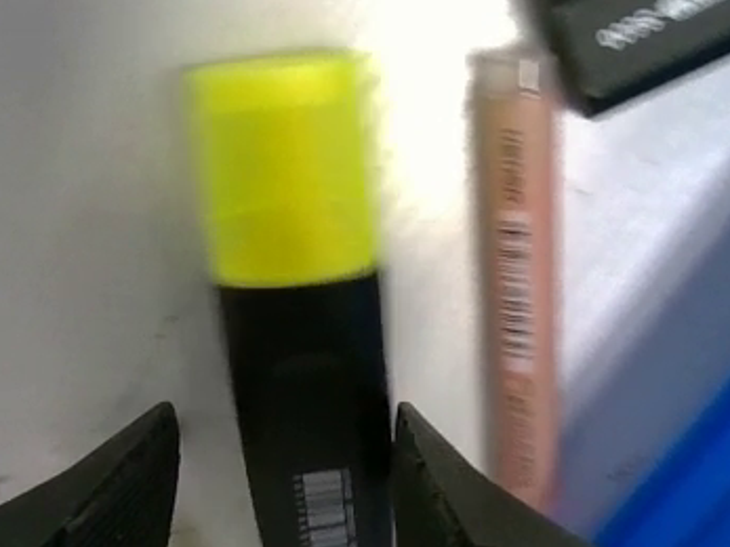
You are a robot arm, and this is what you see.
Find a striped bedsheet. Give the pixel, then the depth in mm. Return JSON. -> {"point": null, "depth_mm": null}
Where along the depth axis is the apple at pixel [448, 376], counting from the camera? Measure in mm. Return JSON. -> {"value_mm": null}
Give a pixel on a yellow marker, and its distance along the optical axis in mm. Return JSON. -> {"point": [297, 339], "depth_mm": 128}
